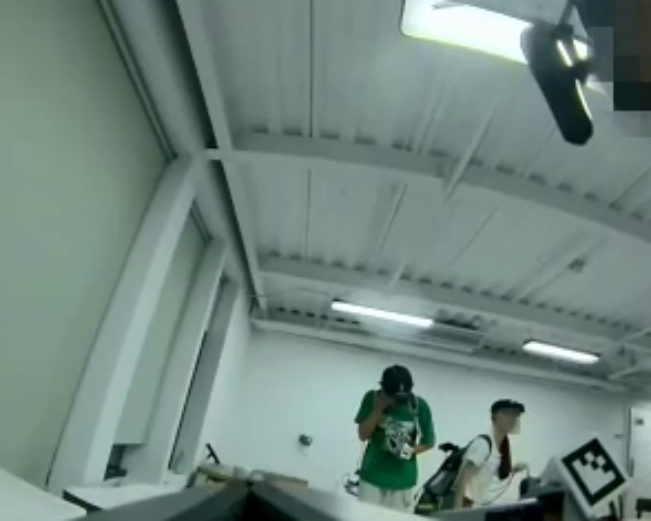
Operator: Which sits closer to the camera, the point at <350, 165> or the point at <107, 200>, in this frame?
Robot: the point at <107, 200>
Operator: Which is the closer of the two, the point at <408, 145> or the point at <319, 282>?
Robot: the point at <408, 145>
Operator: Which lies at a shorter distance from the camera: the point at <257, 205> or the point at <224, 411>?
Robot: the point at <257, 205>
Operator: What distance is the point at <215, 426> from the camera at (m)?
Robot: 3.01 m
